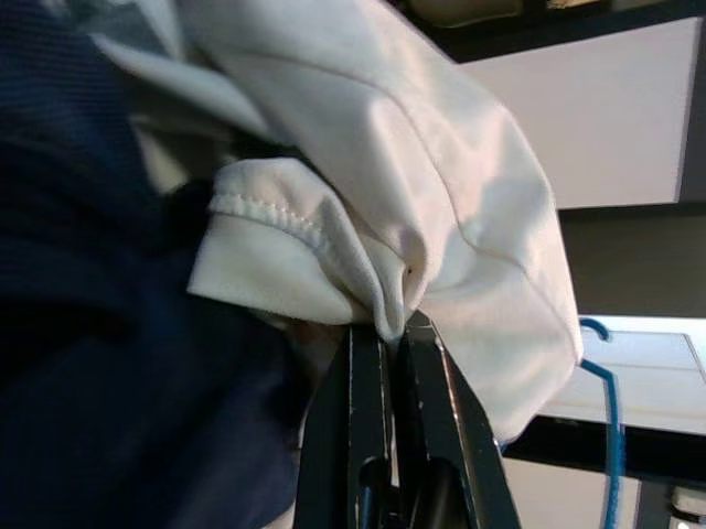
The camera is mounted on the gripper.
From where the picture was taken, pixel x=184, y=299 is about 0.092 m away.
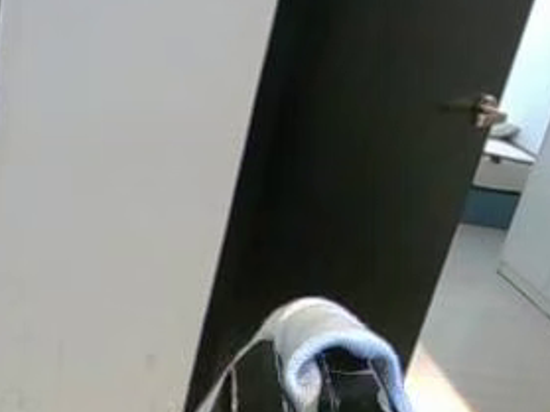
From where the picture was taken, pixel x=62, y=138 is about 0.998 m away.
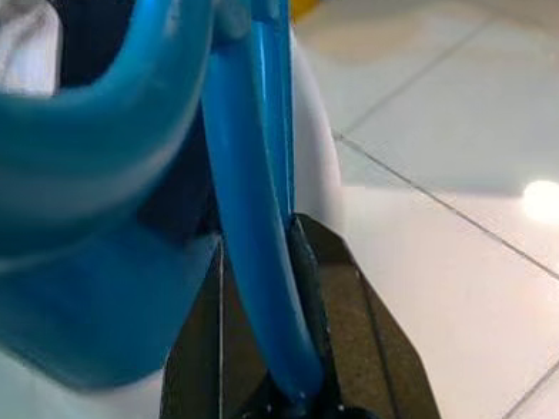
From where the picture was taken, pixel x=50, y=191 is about 0.052 m away.
